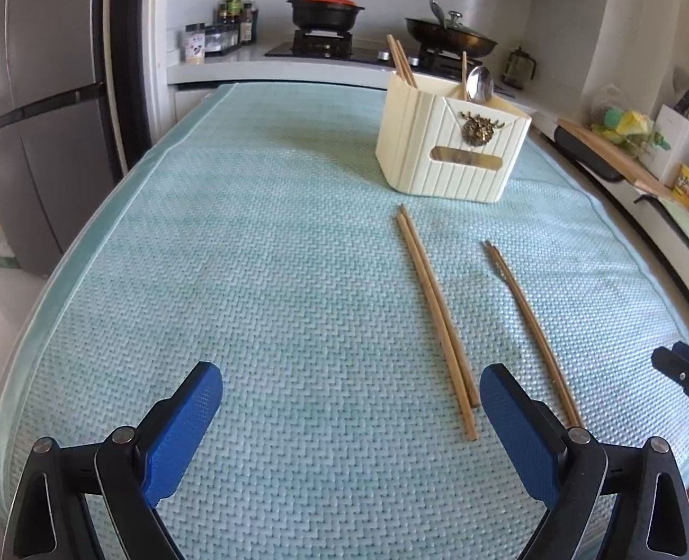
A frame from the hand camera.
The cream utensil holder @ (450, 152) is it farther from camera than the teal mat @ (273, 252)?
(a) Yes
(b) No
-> a
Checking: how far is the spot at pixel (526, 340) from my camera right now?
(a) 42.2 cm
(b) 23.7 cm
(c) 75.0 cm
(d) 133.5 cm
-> b
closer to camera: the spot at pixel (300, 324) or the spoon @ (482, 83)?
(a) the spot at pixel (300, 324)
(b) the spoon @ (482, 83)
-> a
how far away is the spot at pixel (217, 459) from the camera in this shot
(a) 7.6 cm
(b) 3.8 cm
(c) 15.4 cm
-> c
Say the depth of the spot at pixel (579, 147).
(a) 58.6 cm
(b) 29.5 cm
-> a
